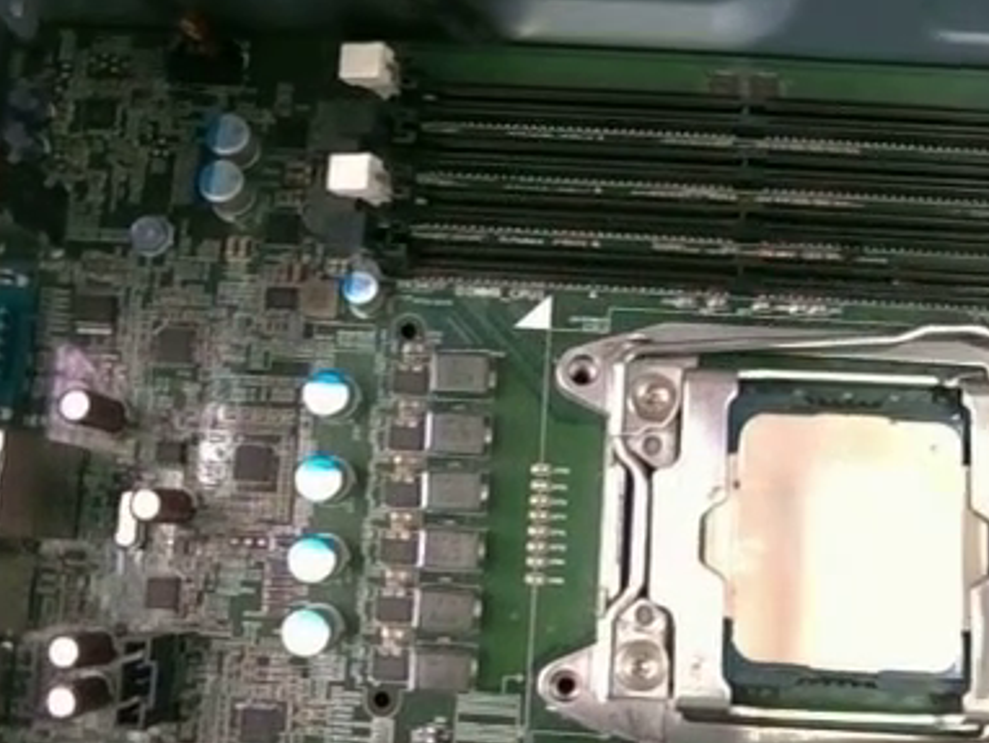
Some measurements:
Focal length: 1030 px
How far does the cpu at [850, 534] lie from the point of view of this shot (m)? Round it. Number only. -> 0.18
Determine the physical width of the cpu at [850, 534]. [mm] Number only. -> 43
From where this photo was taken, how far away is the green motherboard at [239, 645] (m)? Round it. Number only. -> 0.18
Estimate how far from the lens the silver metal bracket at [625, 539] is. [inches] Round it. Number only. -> 7
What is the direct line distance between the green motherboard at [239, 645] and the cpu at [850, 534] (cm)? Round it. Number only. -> 11
